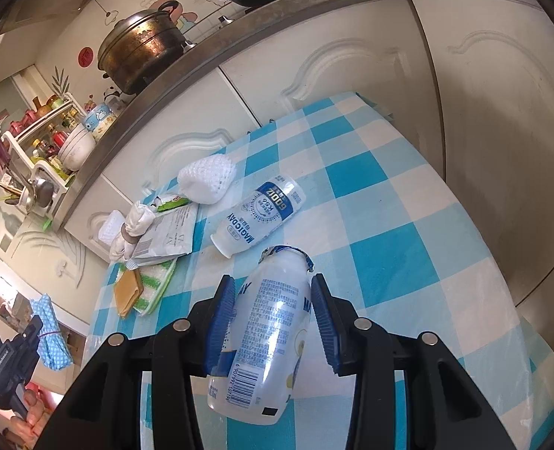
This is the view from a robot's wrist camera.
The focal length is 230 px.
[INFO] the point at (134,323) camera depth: 9.7 inches
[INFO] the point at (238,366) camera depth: 3.3 inches
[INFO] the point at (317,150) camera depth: 11.1 inches
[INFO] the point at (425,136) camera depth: 17.7 inches
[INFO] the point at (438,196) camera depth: 6.3 inches
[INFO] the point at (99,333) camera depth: 10.9 inches
